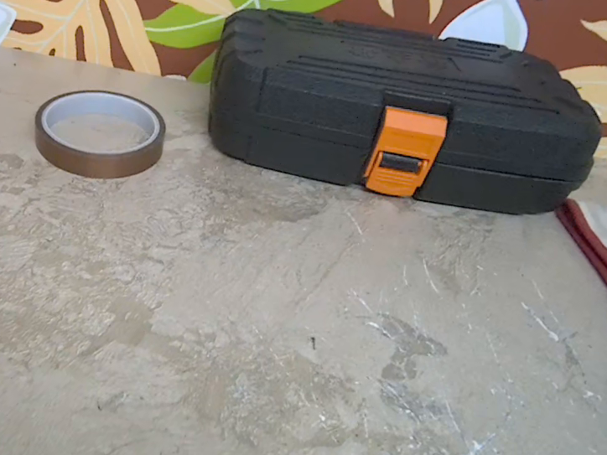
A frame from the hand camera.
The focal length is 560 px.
Looking through the camera, the spot at pixel column 10, row 28 is about 460 mm away.
In the comparison between the spot at pixel column 36, row 219 and the spot at pixel column 490, row 74, the closer to the camera is the spot at pixel column 36, row 219.
The camera sees the spot at pixel column 317, row 22 at a depth of 459 mm.
By my estimate, the spot at pixel column 78, row 447 is 208 mm from the camera.
A straight line from the spot at pixel column 36, row 219 to the spot at pixel column 8, row 262 would be 37 mm long.
